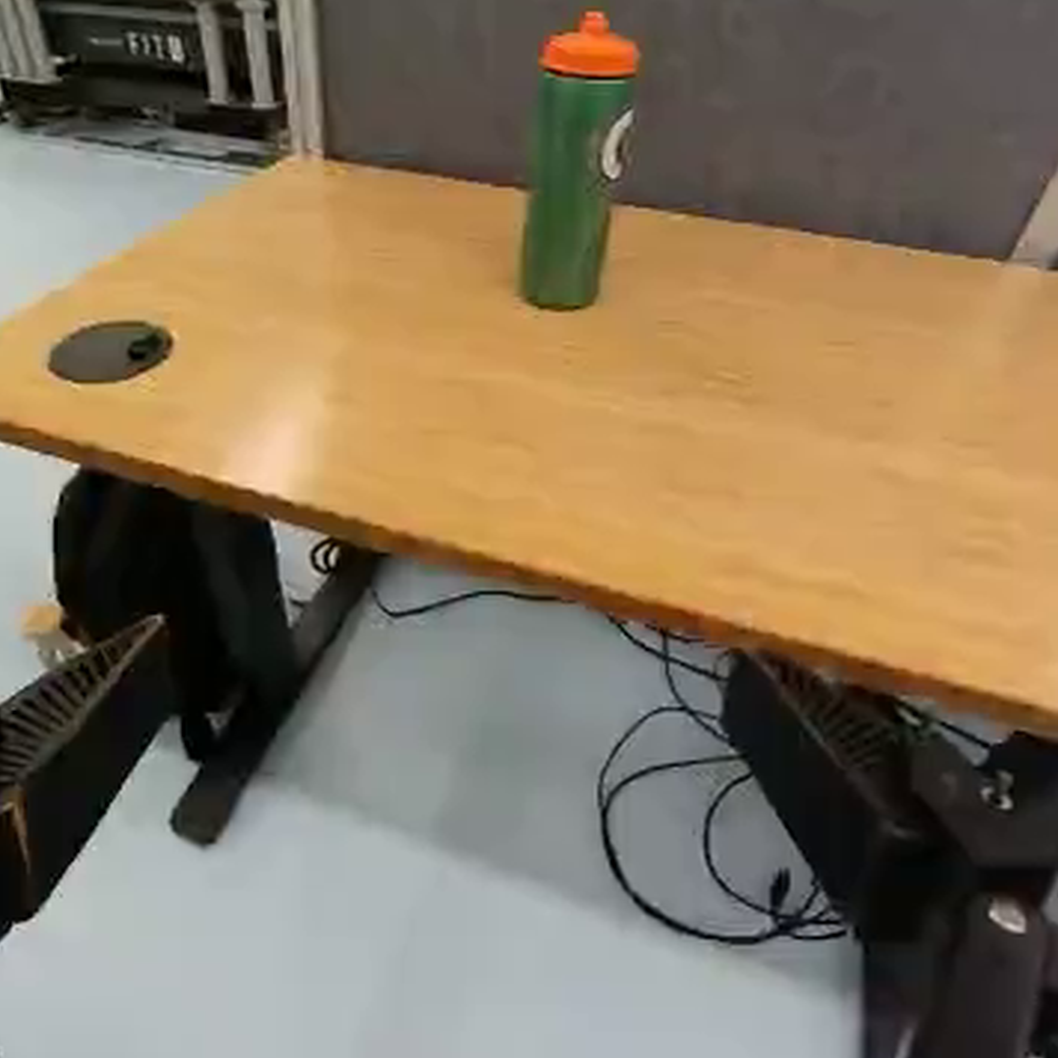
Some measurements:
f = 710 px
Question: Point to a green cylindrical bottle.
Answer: (569,197)

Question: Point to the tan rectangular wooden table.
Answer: (806,429)

